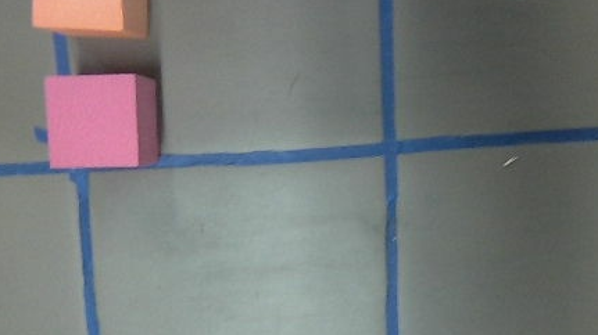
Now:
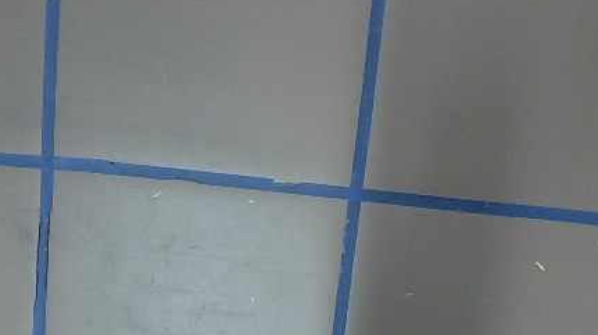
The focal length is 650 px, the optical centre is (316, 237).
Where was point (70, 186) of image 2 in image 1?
[414, 168]
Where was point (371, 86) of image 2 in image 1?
out of view
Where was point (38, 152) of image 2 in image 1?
[379, 139]
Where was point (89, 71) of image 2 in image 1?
[427, 45]
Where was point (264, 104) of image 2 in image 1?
out of view
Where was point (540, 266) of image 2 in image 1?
out of view
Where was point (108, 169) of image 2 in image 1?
[454, 145]
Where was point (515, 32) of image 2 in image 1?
out of view
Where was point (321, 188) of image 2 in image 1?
out of view
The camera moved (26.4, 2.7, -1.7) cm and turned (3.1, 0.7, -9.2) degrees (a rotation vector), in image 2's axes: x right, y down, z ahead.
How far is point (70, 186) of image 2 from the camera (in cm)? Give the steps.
Match in image 1: (414, 168)
Lens distortion: small
Without the rotation = (414, 168) rotated by (-3.1, -0.7, 9.2) degrees = (412, 219)
Shift in x = 412 - 70 = 342 px
Pixels from centre = 412 - 316 = 96 px
Depth = (focal length · move right - pixels from centre · move ahead) / shift = (650 · 26.4 - 96 · (-1.7)) / 342 = (17160 - (-163.2)) / 342 = 17323.2 / 342 = 50.7 cm
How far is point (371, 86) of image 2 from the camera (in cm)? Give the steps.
Match in image 1: out of view, so can't triangulate
Depth ≈ 48.3 cm
